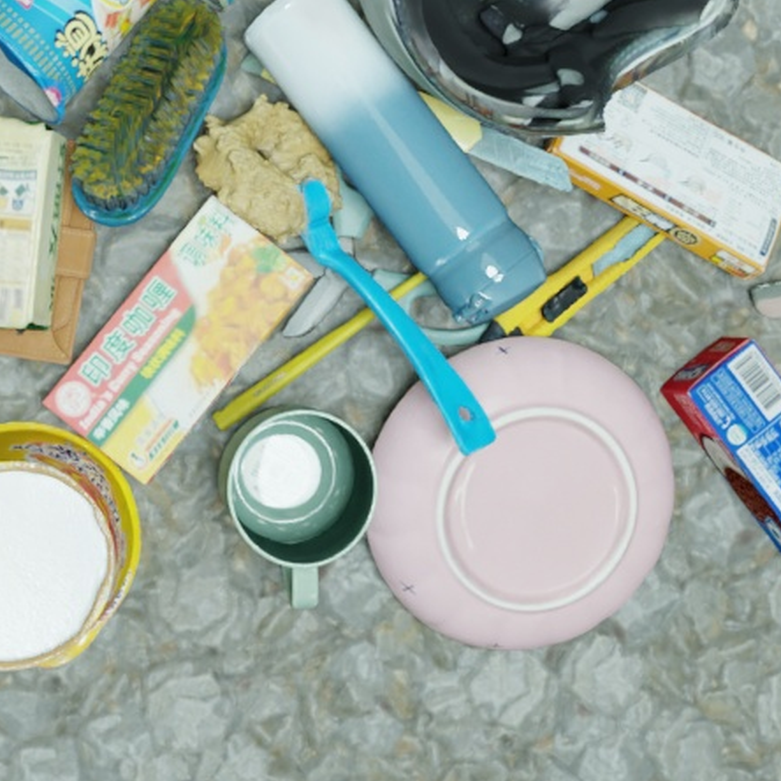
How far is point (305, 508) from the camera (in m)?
0.87
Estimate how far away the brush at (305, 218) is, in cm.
91.6
